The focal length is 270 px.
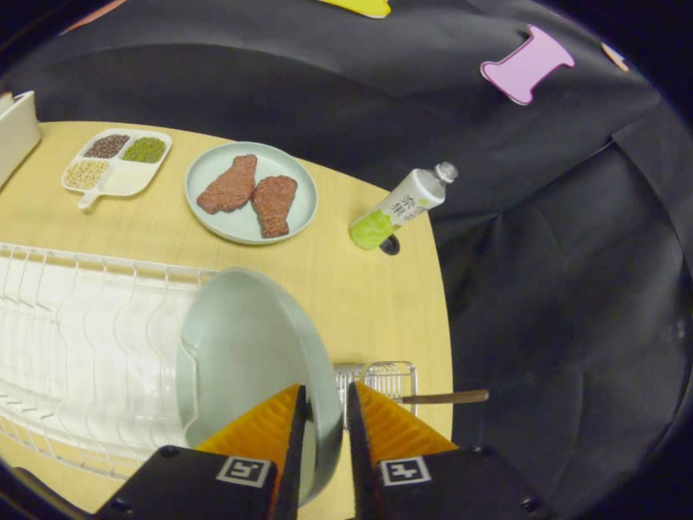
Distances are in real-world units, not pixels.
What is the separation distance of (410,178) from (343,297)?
22.3 centimetres

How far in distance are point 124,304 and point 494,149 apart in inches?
32.07

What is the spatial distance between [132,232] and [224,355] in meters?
0.241

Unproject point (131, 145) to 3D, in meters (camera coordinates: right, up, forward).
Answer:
(-0.368, 0.246, 0.323)

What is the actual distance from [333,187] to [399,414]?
0.497 meters

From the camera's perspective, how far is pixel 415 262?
54.4 centimetres

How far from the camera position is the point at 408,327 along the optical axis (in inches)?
17.91

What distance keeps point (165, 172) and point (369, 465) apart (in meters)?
0.478

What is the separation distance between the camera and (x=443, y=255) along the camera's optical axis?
987 mm

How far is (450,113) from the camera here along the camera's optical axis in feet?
1.590

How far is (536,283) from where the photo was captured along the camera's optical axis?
65.5cm

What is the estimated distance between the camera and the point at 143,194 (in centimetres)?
31.2

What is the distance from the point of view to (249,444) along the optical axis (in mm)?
74

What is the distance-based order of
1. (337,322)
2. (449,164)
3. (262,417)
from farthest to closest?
1. (337,322)
2. (449,164)
3. (262,417)

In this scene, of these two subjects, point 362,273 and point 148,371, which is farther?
point 362,273

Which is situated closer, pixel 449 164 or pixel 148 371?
pixel 148 371

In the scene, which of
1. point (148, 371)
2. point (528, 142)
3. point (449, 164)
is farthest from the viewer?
point (528, 142)

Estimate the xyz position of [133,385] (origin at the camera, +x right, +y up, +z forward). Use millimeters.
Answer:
(-230, -151, 195)

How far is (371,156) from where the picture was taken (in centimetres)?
61.3

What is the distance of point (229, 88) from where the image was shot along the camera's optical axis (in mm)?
390

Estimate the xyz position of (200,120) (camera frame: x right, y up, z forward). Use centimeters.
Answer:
(-29.9, 35.2, 44.5)

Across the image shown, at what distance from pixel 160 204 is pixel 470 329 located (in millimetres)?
914

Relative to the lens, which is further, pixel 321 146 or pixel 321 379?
pixel 321 146
